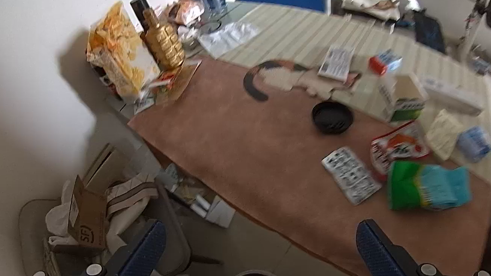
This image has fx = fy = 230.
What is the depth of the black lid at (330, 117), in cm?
49.2
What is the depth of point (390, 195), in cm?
35.6
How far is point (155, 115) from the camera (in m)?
0.580
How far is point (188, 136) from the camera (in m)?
0.523
